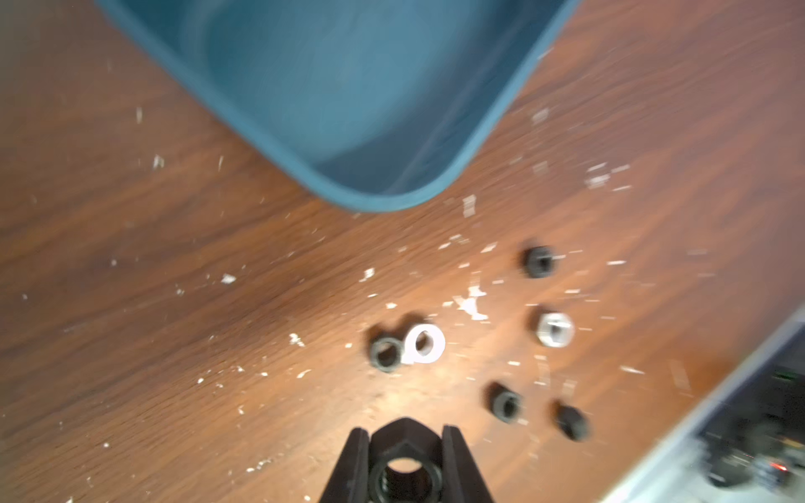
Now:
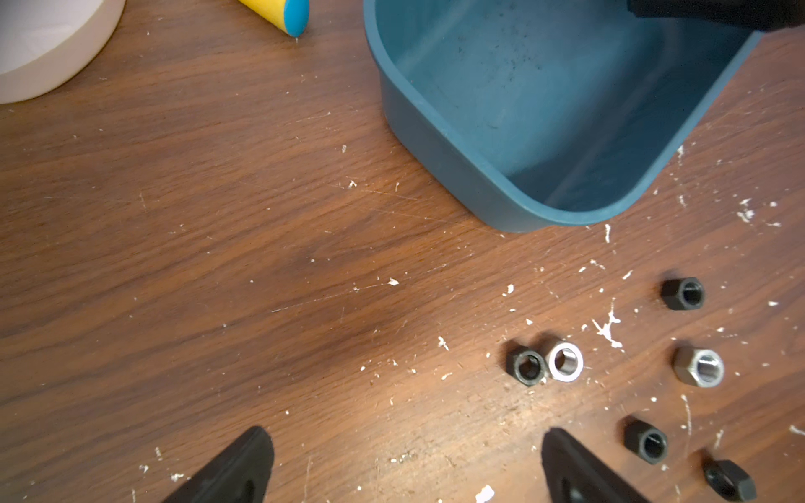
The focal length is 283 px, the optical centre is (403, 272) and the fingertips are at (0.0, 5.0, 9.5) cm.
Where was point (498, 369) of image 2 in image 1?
[361, 358]
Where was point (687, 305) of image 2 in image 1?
[541, 273]
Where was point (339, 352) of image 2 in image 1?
[167, 367]
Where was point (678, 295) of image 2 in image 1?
[531, 265]
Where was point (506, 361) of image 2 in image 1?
[367, 350]
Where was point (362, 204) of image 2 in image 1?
[176, 187]
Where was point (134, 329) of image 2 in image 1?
out of view
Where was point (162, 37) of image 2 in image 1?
out of view
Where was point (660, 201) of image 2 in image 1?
[521, 170]
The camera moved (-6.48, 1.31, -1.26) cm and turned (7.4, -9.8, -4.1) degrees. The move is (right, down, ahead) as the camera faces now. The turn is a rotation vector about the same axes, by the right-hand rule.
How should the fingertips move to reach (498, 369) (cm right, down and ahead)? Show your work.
Same point in image 1: (361, 358)
Lens distortion: small
With the camera's turn undone = (361, 358) rotated by (-7.4, 9.8, 4.1) degrees = (401, 397)
Disparity in x = 401 - 498 = -97 px
Pixels from centre = 401 - 403 = -2 px
Depth = (focal length * move right - pixels from centre * move ahead) / disparity = (283 * (-6.48) - (-2) * (-1.26)) / (-97) = (-1833.84 - 2.52) / (-97) = -1836.36 / (-97) = 18.9 cm
Right of the camera: about 6.3 cm
Down from the camera: about 6.0 cm
From the fingertips = (right, down, depth) - fingertips = (6.3, 6.0, 18.9) - (0.0, 5.0, 9.5) = (6.3, 1.0, 9.4) cm
Would closing now pinch that exact spot? no
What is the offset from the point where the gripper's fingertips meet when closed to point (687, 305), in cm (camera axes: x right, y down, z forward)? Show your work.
Same point in image 1: (541, 273)
Lens distortion: small
With the camera's turn undone = (541, 273) rotated by (-7.4, 9.8, 4.1) degrees = (607, 325)
Disparity in x = 607 - 687 = -80 px
Pixels from centre = 607 - 403 = 204 px
Depth = (focal length * move right - pixels from centre * move ahead) / disparity = (283 * (-6.48) - 204 * (-1.26)) / (-80) = (-1833.84 - (-257.04)) / (-80) = -1576.8 / (-80) = 19.7 cm
Right of the camera: about 19.9 cm
Down from the camera: about 2.0 cm
From the fingertips = (right, down, depth) - fingertips = (19.9, 2.0, 19.7) - (0.0, 5.0, 9.5) = (19.9, -3.0, 10.2) cm
Would closing now pinch that exact spot? no
